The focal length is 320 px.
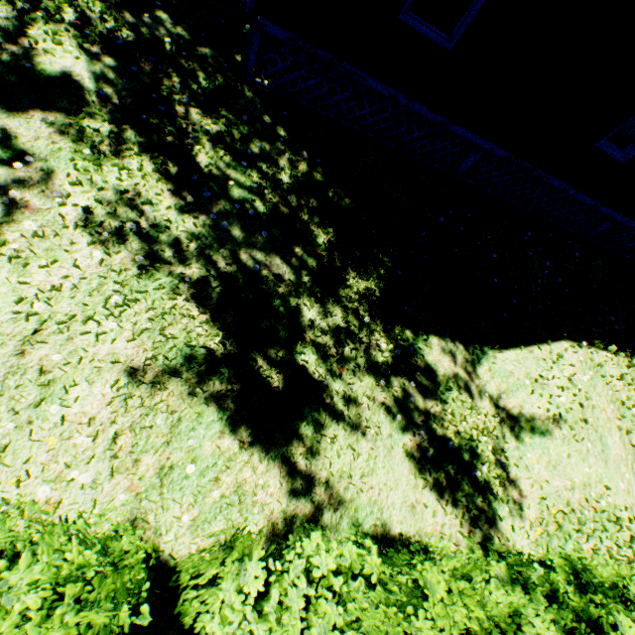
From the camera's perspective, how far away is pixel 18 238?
11.2 feet

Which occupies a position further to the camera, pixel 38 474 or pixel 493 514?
pixel 493 514

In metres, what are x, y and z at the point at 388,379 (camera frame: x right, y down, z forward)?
(1.04, 0.91, 4.66)

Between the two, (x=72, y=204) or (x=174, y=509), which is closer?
(x=174, y=509)

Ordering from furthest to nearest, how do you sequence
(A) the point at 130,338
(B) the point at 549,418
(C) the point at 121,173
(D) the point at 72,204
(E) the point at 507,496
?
(B) the point at 549,418, (E) the point at 507,496, (C) the point at 121,173, (D) the point at 72,204, (A) the point at 130,338

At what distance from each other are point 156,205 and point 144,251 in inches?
28.8

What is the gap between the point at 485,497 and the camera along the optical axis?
4.64 metres

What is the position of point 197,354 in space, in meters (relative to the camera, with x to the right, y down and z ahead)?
(-1.41, 0.44, 3.74)

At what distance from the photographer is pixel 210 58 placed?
226 inches

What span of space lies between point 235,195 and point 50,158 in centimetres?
224

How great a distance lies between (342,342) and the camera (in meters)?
4.63

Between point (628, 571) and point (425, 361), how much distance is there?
11.4ft

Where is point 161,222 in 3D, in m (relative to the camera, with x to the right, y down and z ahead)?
(-2.05, -1.24, 4.17)

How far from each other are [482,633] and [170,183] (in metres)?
5.62

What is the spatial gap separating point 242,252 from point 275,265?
495 millimetres

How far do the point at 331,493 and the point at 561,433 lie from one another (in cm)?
411

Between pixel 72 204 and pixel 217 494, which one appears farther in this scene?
pixel 72 204

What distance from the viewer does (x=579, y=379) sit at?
19.4 ft

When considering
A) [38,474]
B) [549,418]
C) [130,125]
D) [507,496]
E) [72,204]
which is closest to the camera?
[38,474]

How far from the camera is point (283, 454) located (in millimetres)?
3721

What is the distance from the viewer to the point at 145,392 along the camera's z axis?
133 inches

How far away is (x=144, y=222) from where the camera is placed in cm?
407

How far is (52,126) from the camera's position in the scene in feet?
13.3
